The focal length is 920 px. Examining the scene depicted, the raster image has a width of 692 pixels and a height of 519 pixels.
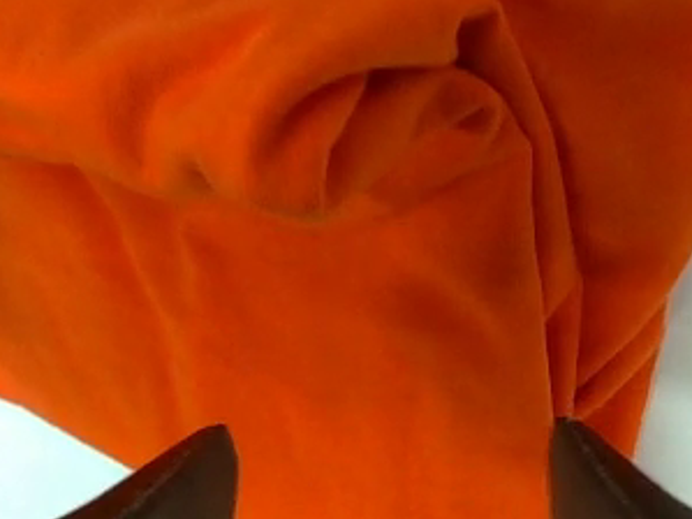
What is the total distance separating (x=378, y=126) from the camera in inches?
5.27

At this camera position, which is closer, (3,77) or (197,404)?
(3,77)

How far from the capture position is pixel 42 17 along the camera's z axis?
153 millimetres

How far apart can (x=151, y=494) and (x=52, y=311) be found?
134 mm

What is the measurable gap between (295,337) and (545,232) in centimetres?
6.1

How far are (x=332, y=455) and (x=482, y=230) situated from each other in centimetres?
7.7

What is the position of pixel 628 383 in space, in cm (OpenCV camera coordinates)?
(5.7, 2.5, 18.1)

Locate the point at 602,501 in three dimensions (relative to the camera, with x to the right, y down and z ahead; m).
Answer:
(0.030, 0.028, 0.104)

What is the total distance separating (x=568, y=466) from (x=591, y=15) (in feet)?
0.218

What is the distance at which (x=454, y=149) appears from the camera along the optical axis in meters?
0.144

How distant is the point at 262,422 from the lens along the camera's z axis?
0.691ft

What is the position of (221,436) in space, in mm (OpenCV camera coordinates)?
(-19, 27, 139)

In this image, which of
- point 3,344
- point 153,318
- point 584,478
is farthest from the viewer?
point 3,344

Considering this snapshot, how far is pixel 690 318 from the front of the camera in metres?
0.181

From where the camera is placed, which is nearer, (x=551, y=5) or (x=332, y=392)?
(x=551, y=5)

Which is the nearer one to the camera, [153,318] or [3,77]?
[3,77]

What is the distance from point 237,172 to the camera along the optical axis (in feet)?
0.434

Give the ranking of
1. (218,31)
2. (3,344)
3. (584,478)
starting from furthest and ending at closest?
(3,344)
(218,31)
(584,478)

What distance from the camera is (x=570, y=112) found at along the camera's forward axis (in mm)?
145

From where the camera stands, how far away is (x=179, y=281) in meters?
0.195

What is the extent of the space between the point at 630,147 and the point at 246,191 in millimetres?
62

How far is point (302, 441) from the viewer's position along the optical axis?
209 millimetres

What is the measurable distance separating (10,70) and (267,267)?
57 mm
